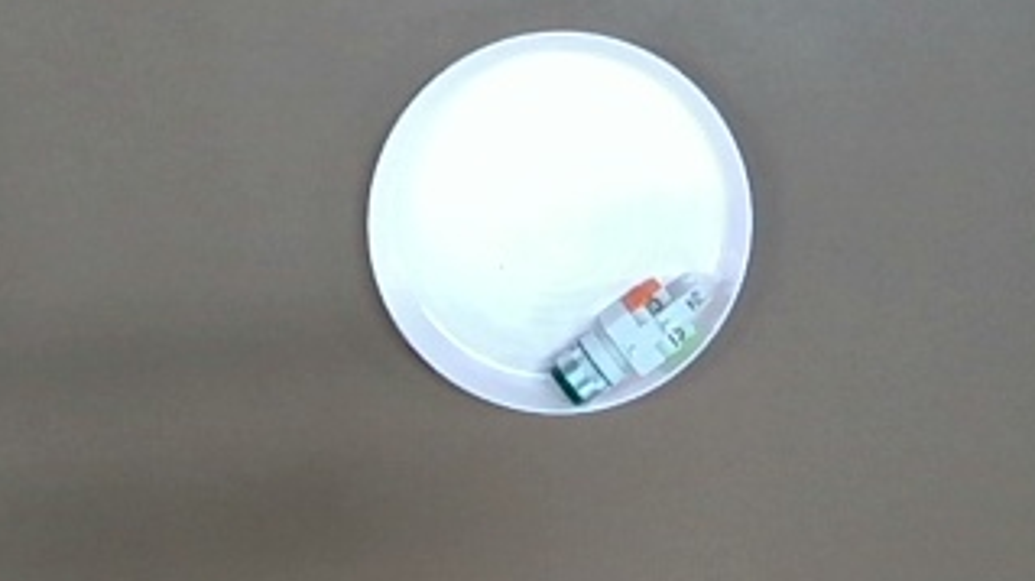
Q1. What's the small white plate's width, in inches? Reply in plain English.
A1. The estimated width of the small white plate is 7.3 inches.

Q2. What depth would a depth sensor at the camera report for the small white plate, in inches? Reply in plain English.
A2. The distance between the camera and the small white plate comes out to 24.3 inches.

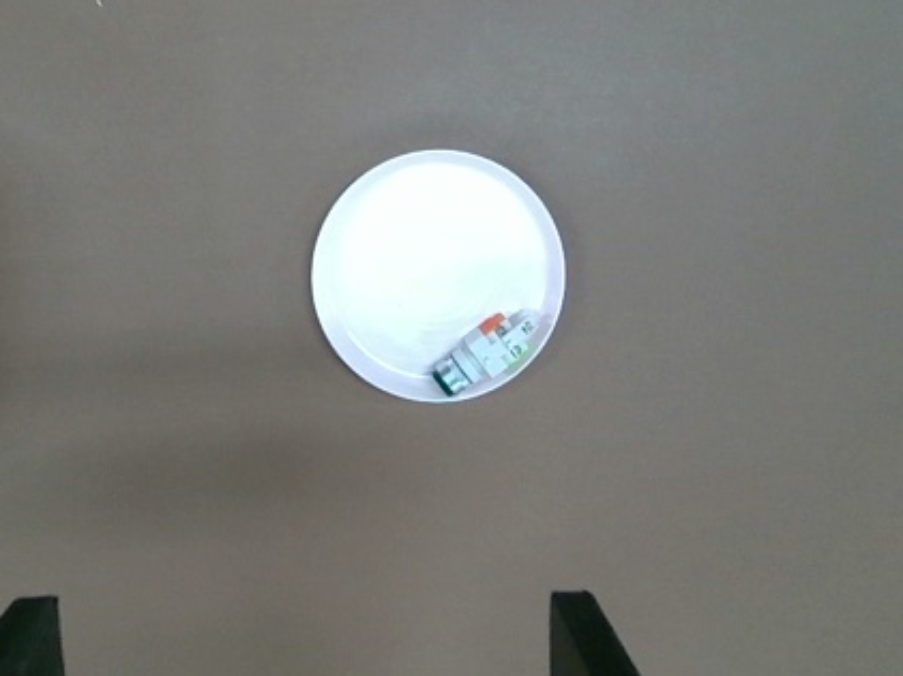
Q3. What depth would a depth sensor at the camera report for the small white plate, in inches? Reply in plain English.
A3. The distance between the camera and the small white plate comes out to 24.3 inches.

